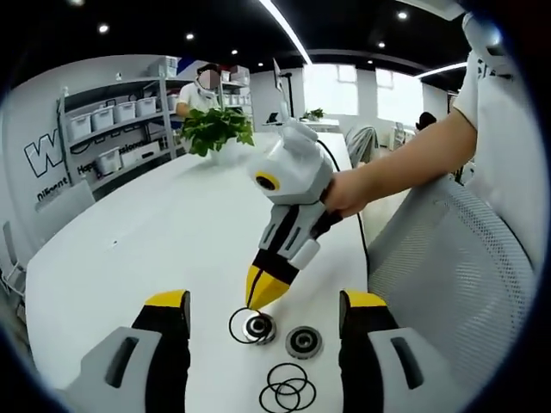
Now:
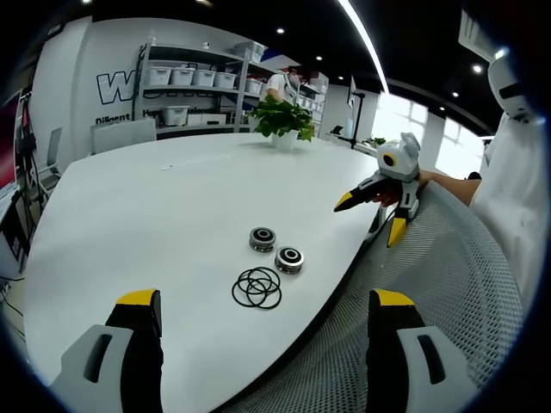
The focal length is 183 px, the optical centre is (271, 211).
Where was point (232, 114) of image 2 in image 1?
[164, 137]
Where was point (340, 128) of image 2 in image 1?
[275, 114]
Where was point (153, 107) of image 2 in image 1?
[86, 161]
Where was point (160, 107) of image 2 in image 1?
[92, 158]
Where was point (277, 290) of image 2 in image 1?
[308, 384]
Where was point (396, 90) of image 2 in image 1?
[319, 59]
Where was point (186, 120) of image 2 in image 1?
[121, 162]
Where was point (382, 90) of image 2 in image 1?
[305, 63]
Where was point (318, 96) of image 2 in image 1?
[242, 90]
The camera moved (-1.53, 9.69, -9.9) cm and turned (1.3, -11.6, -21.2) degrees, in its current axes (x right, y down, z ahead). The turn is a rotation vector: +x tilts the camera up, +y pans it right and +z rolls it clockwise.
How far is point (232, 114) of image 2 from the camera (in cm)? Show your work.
Match in image 1: (164, 137)
Lens distortion: too large to triangulate
Depth ≈ 264.2 cm
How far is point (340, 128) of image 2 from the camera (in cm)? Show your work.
Match in image 1: (275, 114)
Lens distortion: too large to triangulate
Depth ≈ 208.5 cm
